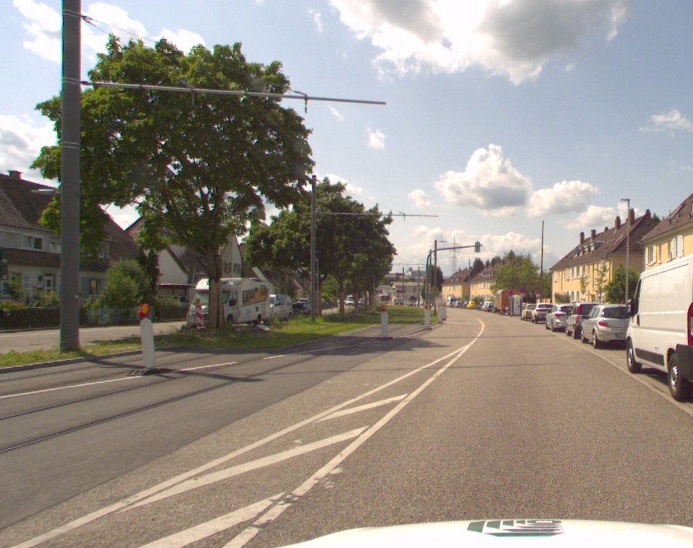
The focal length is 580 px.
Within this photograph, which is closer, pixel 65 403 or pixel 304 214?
pixel 65 403

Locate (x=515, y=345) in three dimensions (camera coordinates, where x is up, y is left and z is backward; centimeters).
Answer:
(-242, -591, -1926)

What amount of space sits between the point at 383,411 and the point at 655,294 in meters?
5.03

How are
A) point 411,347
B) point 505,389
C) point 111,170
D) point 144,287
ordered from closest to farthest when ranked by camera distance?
point 505,389, point 411,347, point 111,170, point 144,287

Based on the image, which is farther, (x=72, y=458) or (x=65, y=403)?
(x=65, y=403)

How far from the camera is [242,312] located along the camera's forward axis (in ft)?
114

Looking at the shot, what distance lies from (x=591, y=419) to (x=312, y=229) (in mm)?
41579

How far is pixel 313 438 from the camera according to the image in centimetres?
670

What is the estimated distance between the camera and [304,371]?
13.5 m

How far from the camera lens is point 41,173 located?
27207mm

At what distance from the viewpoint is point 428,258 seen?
4156 cm

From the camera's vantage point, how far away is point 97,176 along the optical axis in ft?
85.9

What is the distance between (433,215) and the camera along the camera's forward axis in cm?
3988

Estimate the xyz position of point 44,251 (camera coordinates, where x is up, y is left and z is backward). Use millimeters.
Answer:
(1237, 18078, -43624)

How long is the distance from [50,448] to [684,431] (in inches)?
270

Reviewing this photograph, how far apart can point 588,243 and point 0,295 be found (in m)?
60.2

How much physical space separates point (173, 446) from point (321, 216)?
139ft

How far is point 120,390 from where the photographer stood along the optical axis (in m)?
11.5

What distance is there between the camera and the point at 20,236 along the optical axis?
4192 centimetres

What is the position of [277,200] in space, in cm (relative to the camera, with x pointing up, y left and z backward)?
(352, 288, -3036)

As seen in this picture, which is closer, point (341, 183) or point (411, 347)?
point (411, 347)

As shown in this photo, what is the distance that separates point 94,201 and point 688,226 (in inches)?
1212

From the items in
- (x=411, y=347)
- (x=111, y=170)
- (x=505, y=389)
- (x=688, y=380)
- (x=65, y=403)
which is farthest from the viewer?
(x=111, y=170)
